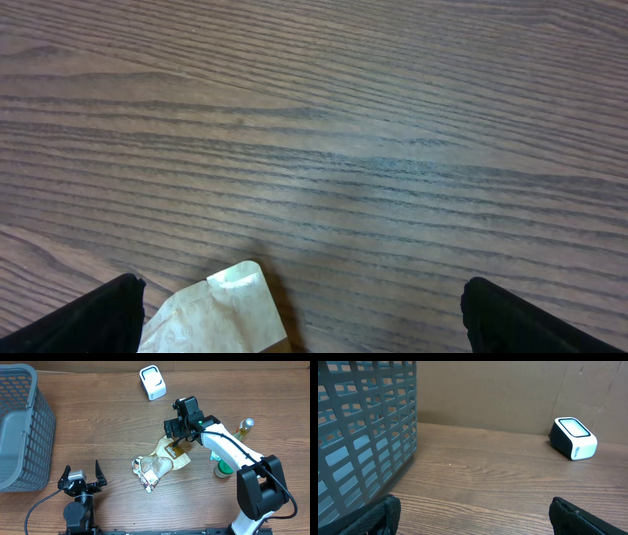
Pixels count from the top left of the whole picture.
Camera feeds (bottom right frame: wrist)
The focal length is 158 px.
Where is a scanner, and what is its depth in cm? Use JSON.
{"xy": [573, 438], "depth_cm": 43.6}
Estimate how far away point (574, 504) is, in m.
0.311
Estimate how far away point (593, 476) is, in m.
0.387
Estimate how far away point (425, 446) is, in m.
0.487
